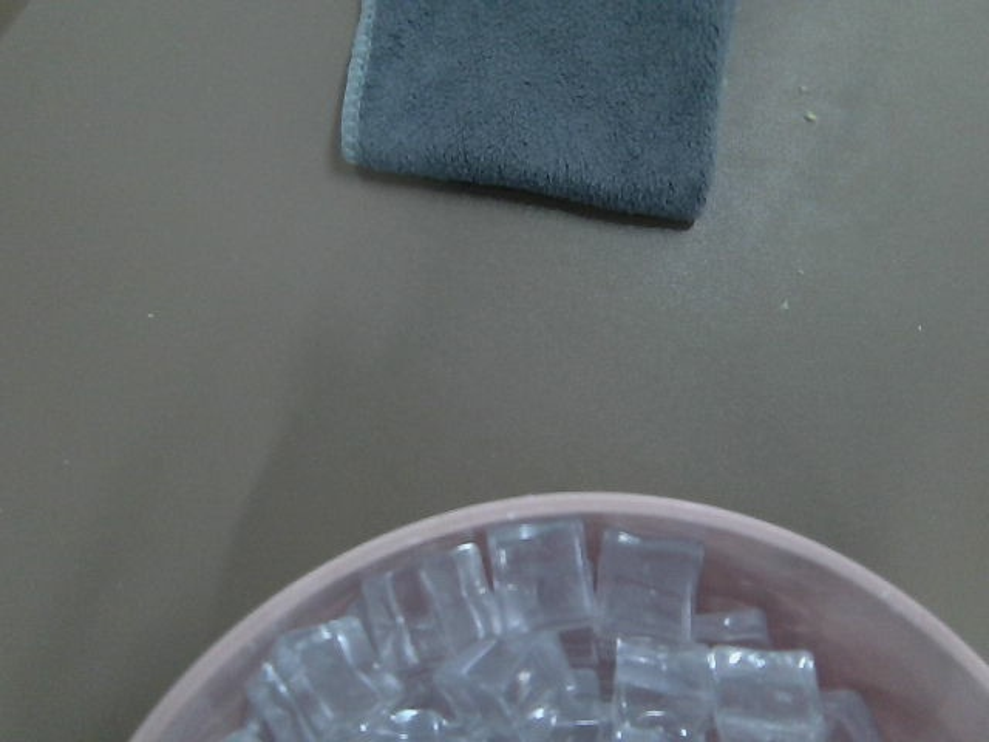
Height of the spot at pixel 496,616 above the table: 5.7 centimetres
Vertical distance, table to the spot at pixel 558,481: 0.0 centimetres
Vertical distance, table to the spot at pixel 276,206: 0.0 centimetres
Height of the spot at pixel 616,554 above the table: 5.5 centimetres
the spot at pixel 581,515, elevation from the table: 5.6 centimetres
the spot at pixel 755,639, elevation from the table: 4.5 centimetres
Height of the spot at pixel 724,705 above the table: 6.0 centimetres
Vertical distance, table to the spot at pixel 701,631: 4.6 centimetres
